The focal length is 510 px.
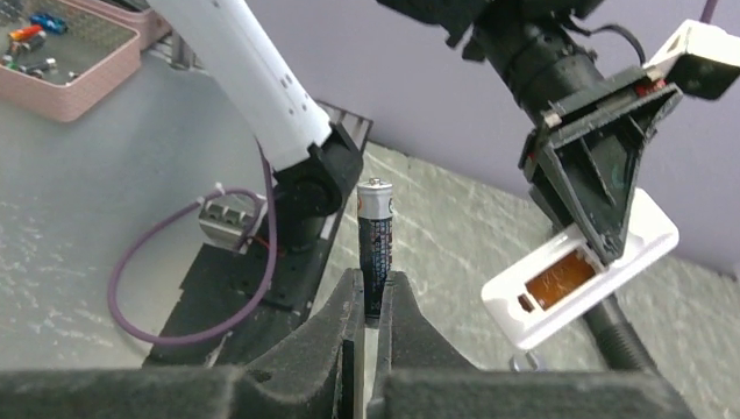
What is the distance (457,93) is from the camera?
76.4 centimetres

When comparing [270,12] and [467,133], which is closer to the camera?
[270,12]

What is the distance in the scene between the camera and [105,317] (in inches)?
18.52

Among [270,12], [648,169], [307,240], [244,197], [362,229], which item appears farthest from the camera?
[648,169]

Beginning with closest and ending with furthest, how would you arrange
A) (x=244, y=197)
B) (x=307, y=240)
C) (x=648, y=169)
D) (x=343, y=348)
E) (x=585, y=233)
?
(x=343, y=348), (x=585, y=233), (x=307, y=240), (x=244, y=197), (x=648, y=169)

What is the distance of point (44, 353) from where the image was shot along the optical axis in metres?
0.433

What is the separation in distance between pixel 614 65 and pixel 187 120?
59.1 cm

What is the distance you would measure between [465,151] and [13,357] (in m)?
0.642

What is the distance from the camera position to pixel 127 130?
2.123ft

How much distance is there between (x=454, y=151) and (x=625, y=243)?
1.778 feet

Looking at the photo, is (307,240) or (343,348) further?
(307,240)

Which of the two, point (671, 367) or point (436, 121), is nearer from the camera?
point (671, 367)

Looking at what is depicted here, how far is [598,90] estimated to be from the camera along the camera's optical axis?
317 millimetres

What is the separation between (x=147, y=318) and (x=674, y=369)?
2.119 feet

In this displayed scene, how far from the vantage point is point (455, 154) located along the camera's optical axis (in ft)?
2.731

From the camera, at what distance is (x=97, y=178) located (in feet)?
1.902

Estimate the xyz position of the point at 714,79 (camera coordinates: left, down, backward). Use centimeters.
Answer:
(-23.5, -8.9, -33.1)

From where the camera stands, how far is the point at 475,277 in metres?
0.656

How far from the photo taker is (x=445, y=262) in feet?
2.158

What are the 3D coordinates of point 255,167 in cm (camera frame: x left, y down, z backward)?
(14.9, -5.5, -66.9)

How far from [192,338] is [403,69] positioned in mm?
483

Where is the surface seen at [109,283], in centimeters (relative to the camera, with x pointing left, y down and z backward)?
(24.8, 7.1, -49.2)

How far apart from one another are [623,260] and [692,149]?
57.3 cm
